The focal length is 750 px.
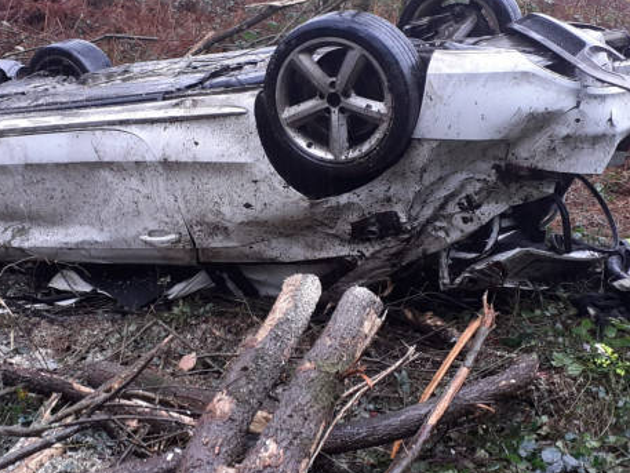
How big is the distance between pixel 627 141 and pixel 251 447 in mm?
2527

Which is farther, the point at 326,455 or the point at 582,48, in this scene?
the point at 582,48

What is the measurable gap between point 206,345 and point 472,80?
183 centimetres

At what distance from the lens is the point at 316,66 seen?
3.25 m

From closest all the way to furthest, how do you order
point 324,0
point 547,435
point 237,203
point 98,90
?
point 547,435 → point 237,203 → point 98,90 → point 324,0

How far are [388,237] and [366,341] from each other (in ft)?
2.32

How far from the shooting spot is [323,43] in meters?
3.20

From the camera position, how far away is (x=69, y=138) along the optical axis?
3840 mm

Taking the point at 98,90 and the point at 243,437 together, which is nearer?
the point at 243,437

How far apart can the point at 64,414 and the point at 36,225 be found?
6.29 ft

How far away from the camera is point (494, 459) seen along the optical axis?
2.85 m

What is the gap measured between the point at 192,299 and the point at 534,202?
1882mm

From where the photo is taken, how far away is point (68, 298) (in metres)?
4.36

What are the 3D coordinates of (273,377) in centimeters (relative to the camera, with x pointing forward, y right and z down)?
(264, -15, 49)

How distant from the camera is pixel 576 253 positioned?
373cm

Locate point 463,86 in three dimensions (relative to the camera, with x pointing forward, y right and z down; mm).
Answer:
(3133, 618, -629)

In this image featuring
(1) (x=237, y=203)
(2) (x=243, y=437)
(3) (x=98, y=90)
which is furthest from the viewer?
(3) (x=98, y=90)

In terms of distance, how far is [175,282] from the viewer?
4.20 meters

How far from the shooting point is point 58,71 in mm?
5596

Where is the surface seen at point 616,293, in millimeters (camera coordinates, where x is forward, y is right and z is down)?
(3916, 1531, 283)

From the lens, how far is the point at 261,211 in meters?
3.58

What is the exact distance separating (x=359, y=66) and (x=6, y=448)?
2.17m

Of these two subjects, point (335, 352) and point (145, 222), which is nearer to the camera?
point (335, 352)
